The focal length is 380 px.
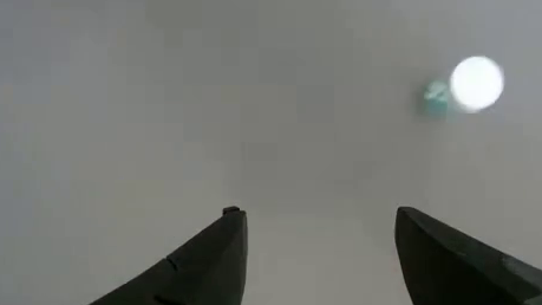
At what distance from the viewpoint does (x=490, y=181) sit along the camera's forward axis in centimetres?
24.2

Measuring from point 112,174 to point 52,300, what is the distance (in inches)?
3.95

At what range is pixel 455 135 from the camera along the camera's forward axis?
0.801ft

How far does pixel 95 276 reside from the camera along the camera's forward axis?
27.1cm

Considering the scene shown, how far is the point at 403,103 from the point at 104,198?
0.212 meters

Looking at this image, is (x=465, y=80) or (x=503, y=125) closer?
(x=465, y=80)

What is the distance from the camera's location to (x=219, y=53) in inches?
10.27

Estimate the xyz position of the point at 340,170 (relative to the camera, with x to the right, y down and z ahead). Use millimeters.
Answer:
(46, 12, 252)

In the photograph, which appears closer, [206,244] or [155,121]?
[206,244]

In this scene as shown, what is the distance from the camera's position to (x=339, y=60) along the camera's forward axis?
0.252 m

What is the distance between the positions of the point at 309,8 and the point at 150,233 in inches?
7.30

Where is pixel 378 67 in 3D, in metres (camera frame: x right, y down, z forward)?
(0.071, -0.055, 0.250)

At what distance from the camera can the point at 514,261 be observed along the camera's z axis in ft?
0.226

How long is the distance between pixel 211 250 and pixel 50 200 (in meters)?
0.241

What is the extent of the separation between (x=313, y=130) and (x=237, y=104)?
0.175 feet

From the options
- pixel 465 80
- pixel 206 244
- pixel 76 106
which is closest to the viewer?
pixel 206 244

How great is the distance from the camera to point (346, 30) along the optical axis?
0.252 m

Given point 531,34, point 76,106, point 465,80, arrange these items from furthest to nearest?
point 76,106 → point 531,34 → point 465,80

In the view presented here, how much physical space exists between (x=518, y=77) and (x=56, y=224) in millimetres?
328

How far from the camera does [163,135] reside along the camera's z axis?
26.5 centimetres

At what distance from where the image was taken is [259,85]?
0.847 ft

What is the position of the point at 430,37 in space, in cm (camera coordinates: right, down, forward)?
(10.4, -7.5, 24.6)
